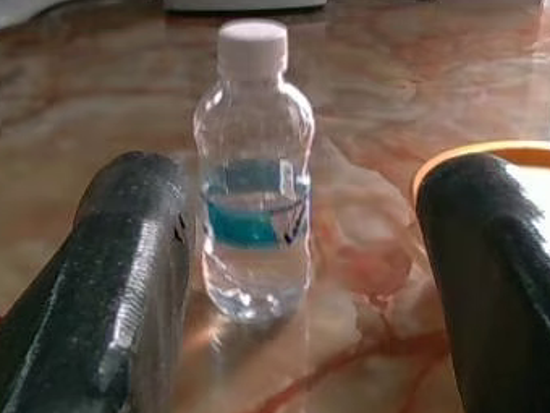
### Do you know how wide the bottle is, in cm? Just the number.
4.7

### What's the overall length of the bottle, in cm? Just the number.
13.6

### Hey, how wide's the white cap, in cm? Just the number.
2.8

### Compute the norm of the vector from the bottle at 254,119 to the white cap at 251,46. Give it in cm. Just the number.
3.0

